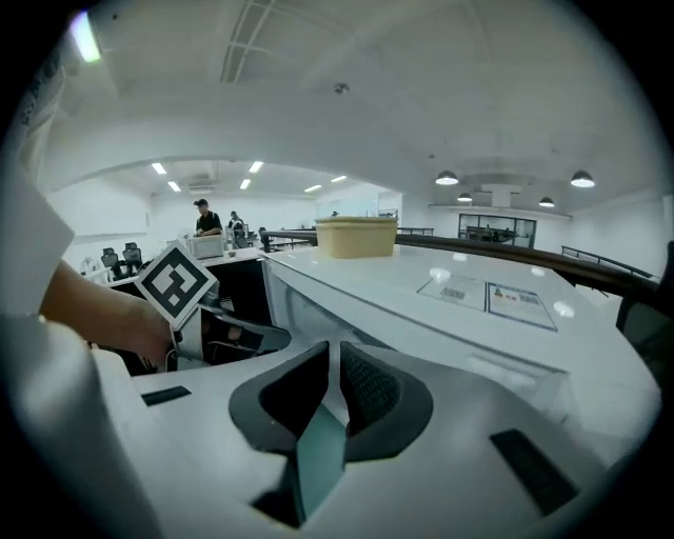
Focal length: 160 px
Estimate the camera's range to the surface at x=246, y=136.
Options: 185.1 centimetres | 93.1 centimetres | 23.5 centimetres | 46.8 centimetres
185.1 centimetres
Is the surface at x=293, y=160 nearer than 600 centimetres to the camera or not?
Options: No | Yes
Yes
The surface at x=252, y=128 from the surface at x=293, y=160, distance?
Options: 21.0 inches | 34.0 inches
34.0 inches
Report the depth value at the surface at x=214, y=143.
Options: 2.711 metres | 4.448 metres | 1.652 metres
1.652 metres
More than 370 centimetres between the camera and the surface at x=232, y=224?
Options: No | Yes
No
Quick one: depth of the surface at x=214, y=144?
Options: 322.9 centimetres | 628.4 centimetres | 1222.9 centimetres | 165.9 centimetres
165.9 centimetres
